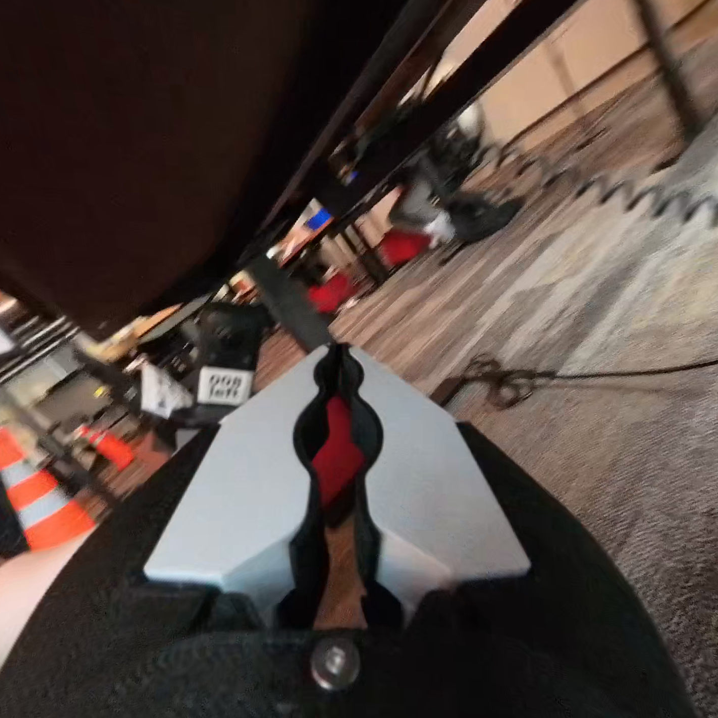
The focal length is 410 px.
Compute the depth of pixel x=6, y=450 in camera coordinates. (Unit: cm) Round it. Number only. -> 114
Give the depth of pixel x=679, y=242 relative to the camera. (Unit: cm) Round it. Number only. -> 113
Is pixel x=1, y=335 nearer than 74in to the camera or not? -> yes
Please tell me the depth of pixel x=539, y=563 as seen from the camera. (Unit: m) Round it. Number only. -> 0.06
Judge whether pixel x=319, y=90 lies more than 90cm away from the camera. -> no
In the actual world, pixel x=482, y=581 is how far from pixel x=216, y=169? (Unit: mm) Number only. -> 527
